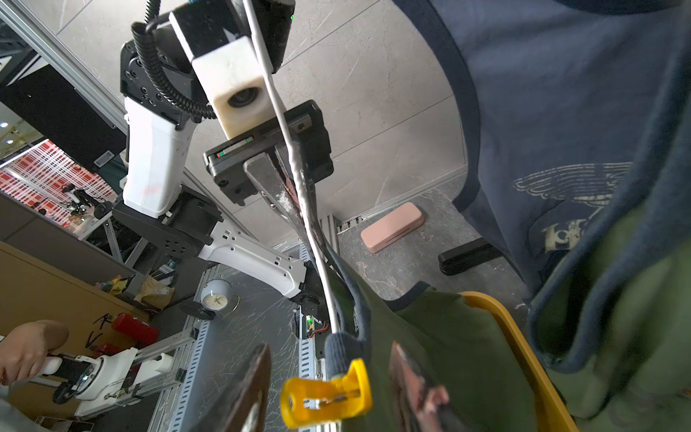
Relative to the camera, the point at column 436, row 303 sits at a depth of forty-one centimetres.
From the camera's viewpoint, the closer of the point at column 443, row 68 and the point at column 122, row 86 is the point at column 443, row 68.
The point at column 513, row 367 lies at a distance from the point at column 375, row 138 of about fifty-three centimetres.
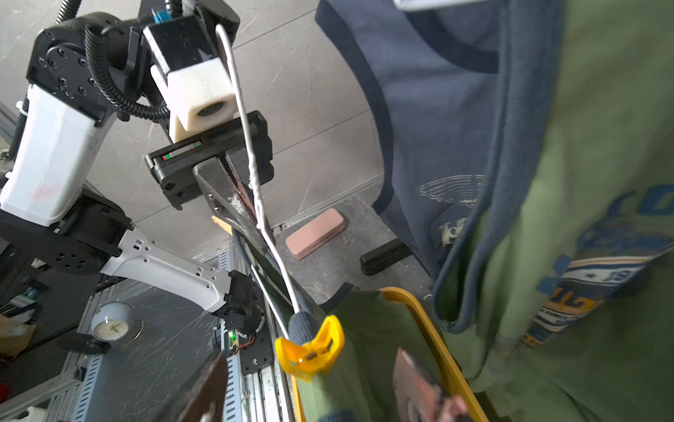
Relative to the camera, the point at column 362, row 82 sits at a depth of twenty-five centimetres.
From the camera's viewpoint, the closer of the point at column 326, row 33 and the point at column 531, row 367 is the point at column 326, row 33.
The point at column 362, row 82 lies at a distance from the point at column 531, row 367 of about forty-two centimetres.
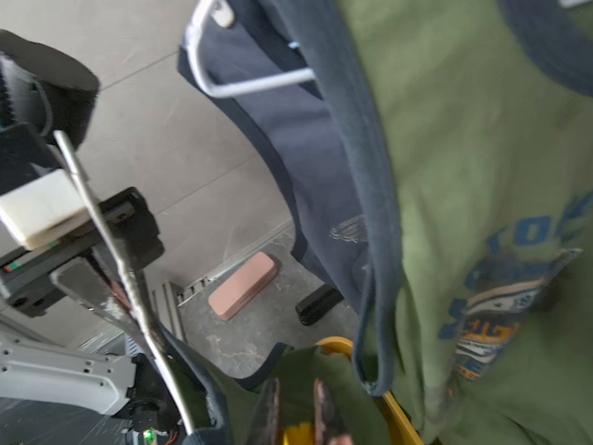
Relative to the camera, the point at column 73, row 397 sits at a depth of forty-two centimetres.
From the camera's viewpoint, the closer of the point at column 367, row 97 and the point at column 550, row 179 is the point at column 367, row 97.
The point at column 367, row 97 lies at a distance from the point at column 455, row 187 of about seven centimetres.
